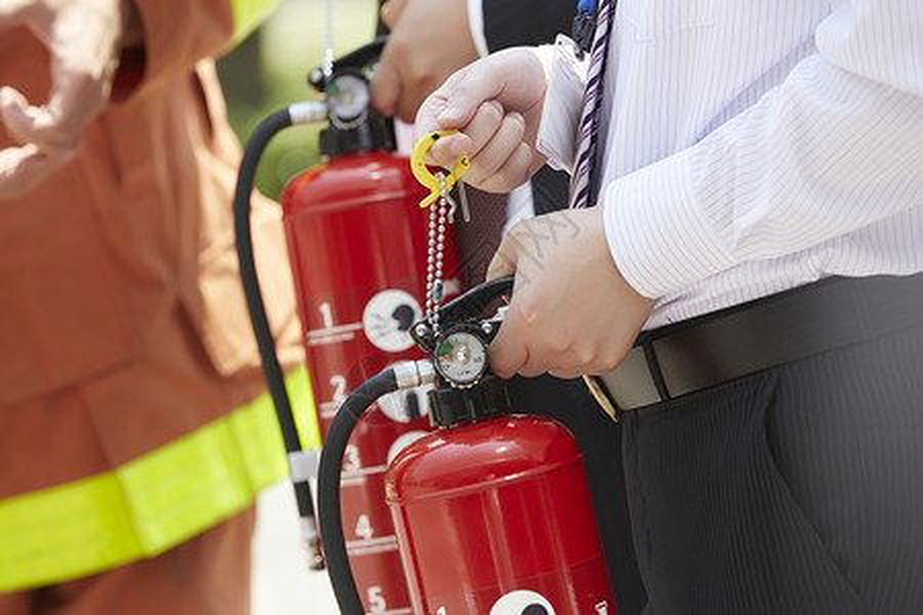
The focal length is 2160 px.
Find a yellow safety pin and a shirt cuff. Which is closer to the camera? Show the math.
Yellow safety pin: at (439, 177), depth: about 142.1 cm
Shirt cuff: at (661, 230), depth: about 128.4 cm
Comparison: 128.4 < 142.1
Closer to the camera: shirt cuff
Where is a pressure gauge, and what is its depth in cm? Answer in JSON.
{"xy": [462, 357], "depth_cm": 140.5}
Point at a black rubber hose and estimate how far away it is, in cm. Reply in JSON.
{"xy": [259, 310], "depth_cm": 187.0}
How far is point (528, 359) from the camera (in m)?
1.367
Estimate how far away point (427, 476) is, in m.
1.392
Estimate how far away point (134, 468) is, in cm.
203.4
